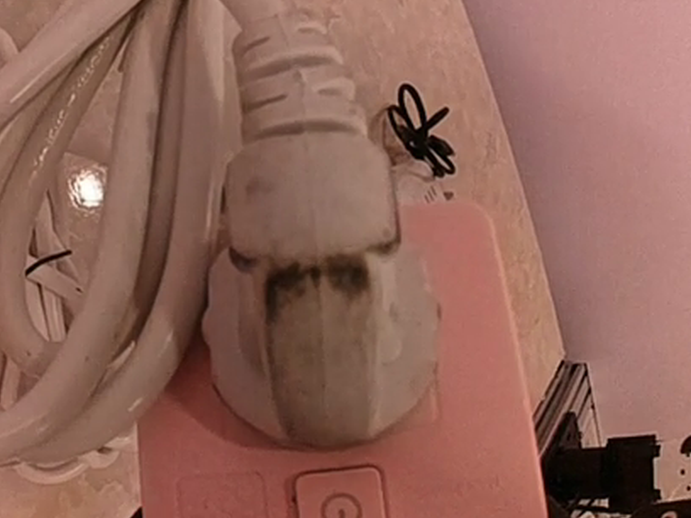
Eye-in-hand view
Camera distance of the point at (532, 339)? 67.0 centimeters
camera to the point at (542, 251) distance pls 80.2 centimeters
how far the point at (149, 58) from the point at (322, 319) 5.0 centimeters
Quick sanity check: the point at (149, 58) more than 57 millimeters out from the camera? Yes
